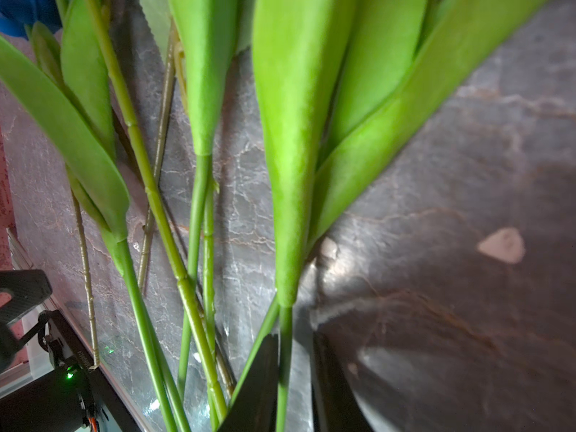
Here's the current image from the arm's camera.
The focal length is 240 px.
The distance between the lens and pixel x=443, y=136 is 6 centimeters.
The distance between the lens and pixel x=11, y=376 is 49 centimeters.
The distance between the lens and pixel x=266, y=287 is 11 centimeters.
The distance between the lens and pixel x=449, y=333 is 7 centimeters.
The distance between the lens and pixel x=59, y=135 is 11 centimeters.
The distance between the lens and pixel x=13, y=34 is 13 centimeters.
